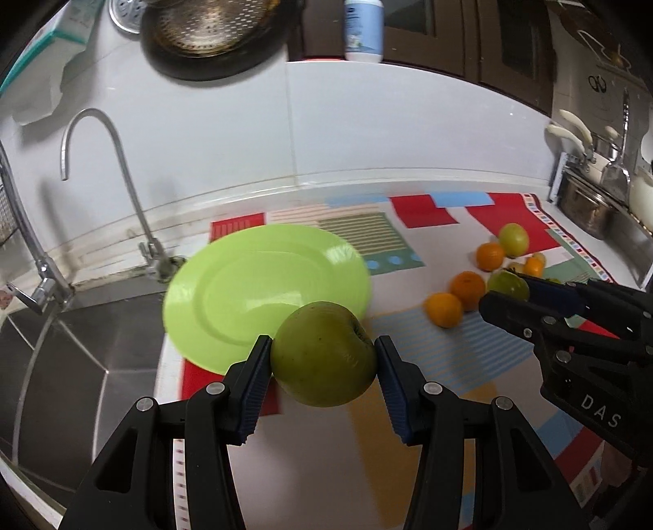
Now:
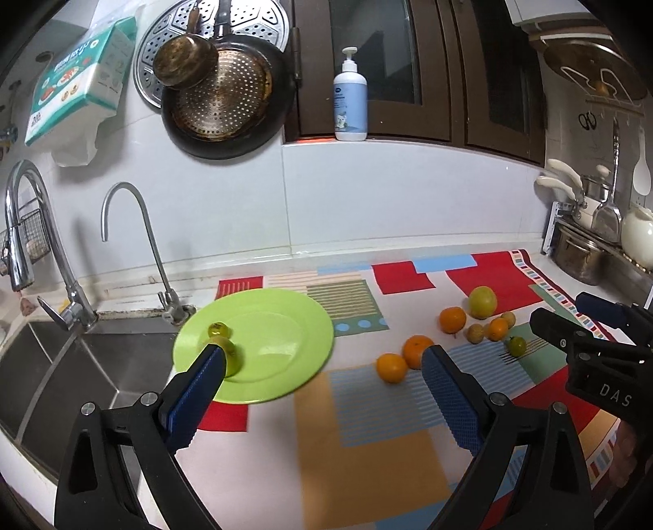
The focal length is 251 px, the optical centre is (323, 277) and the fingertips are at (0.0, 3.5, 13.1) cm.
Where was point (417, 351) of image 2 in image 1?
[471, 289]
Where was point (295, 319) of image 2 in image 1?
[314, 259]
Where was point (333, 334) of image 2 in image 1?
[367, 272]
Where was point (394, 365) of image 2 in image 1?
[447, 306]
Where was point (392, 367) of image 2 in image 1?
[446, 309]
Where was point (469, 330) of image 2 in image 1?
[508, 268]
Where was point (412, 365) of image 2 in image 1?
[466, 305]
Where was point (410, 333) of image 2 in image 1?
[454, 270]
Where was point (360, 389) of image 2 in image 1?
[410, 337]
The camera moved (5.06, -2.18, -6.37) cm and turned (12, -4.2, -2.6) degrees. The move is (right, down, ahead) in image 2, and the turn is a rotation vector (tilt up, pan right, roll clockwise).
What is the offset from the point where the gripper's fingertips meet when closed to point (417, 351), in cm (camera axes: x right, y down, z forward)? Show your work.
Match in image 1: (471, 289)
Lens distortion: too large to triangulate
Depth ~ 26.1 cm
Right of the camera ~ 10.6 cm
Down from the camera ~ 8.4 cm
From the fingertips = (right, down, depth) - fingertips = (10.6, 8.4, 26.1) - (0.0, 3.5, 13.1) = (10.6, 4.9, 13.0) cm
Between the fingers? no
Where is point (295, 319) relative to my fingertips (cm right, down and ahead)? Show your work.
Match in image 1: (314, 259)
Lens distortion: small
With the camera's turn undone = (314, 259) rotated by (-12, 4.2, 2.6) degrees = (332, 312)
Parallax in x = 332 - 295 = 37 px
Pixels from centre = 332 - 323 = 9 px
Depth = (focal length * move right - pixels from centre * move ahead) / parallax = (251 * 5.06 - 9 * (-6.37)) / 37 = (1270.06 - (-57.33)) / 37 = 1327.39 / 37 = 35.9 cm
Right of the camera ~ -4.2 cm
Down from the camera ~ 6.1 cm
From the fingertips = (right, down, depth) - fingertips = (-4.2, 6.1, 35.9) - (0.0, 3.5, 13.1) = (-4.2, 2.6, 22.8) cm
Between the fingers? no
